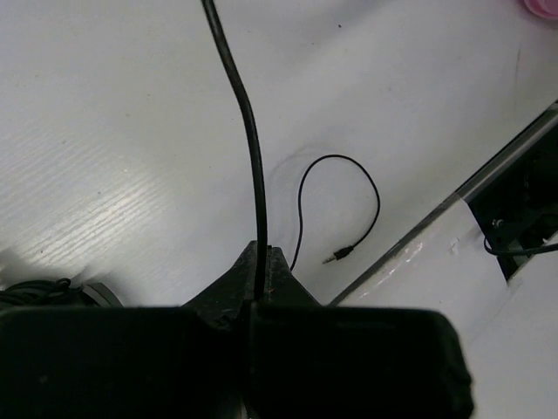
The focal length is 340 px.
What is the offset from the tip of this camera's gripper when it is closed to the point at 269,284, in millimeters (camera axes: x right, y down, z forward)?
(4, 3, -54)

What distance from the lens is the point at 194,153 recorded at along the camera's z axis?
0.31m

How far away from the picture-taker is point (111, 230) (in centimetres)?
29.0

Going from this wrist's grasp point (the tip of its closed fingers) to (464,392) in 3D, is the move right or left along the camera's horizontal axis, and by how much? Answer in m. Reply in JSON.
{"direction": "right", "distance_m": 0.022}

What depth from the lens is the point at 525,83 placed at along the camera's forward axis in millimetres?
413

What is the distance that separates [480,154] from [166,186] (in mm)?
352

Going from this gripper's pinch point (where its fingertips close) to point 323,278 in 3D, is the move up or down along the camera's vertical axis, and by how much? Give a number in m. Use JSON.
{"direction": "down", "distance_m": 0.050}

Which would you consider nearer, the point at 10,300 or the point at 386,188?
the point at 10,300

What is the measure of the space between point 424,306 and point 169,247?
0.909 feet

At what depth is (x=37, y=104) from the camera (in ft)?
0.89

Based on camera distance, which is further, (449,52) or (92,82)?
(449,52)

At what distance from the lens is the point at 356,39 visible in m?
0.35

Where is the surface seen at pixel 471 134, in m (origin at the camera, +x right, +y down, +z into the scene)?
(0.222, -0.090, 0.393)

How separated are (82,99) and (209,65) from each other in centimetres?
11.1

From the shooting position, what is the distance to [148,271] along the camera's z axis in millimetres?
299

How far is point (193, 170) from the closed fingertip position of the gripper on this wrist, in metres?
0.18

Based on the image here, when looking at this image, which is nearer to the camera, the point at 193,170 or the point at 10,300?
the point at 10,300

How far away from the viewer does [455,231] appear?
383mm

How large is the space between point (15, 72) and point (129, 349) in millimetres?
329

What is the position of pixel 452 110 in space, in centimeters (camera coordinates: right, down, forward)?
(19.7, -11.5, 38.4)

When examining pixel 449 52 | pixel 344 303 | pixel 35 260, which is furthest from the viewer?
pixel 449 52

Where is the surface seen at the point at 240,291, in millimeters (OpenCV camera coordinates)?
(-10, 21, 90)

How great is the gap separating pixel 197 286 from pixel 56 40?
0.23 m

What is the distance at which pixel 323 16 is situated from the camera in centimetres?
33.7

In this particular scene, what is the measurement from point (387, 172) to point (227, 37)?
20.6 centimetres

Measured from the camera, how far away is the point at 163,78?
0.976 ft

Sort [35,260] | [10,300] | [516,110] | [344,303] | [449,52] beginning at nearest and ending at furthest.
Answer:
[10,300]
[35,260]
[344,303]
[449,52]
[516,110]
